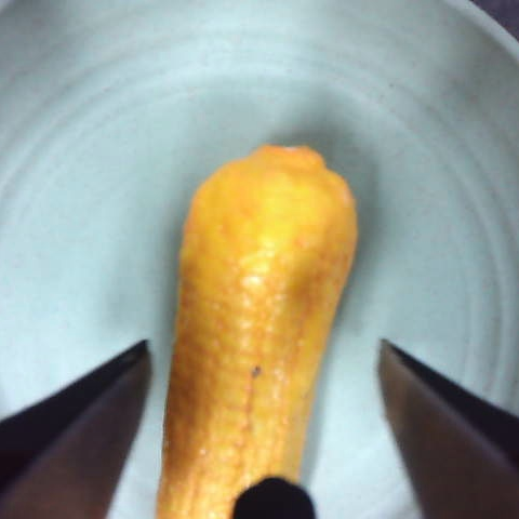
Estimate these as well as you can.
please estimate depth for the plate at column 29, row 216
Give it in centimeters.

14.3 cm.

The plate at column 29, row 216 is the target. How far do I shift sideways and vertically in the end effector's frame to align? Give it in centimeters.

6.9 cm to the left and 3.2 cm up.

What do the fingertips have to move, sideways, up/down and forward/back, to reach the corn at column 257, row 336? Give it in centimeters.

0.2 cm to the left, 1.6 cm up and 1.8 cm back.

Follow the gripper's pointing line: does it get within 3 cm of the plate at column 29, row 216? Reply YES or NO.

NO.

